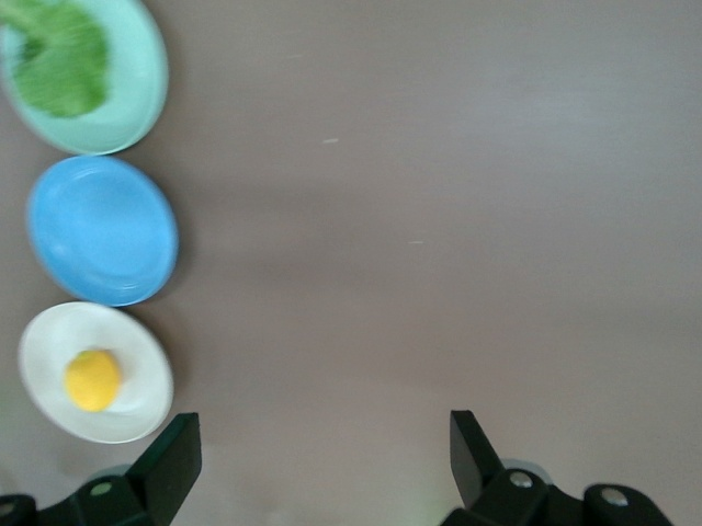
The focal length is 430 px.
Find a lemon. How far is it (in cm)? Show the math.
Pixel: (93, 379)
Edges: (92, 350), (92, 411)
Apparent size = 411 - 350 = 61 px
True size ≈ 8.4 cm
Distance = focal length · true size / apparent size = 430 · 8.4 / 61 = 59.2 cm
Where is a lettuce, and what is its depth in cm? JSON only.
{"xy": [60, 49], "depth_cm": 47.9}
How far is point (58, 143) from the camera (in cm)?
51.7
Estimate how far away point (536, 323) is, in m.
0.53
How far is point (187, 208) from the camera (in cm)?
54.9
